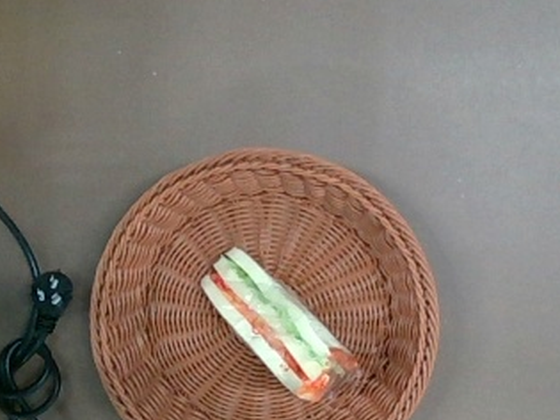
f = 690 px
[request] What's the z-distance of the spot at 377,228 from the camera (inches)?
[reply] It's roughly 22.5 in from the lens.
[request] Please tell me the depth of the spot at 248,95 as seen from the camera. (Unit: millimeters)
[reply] It's 620 mm away.
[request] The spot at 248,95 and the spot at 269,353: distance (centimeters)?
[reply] It comes to 23.1 cm.
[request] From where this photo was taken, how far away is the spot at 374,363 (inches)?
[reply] That's 24.0 in.
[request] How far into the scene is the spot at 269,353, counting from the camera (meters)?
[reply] It's roughly 0.530 m from the lens.
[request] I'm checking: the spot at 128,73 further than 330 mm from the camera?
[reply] Yes
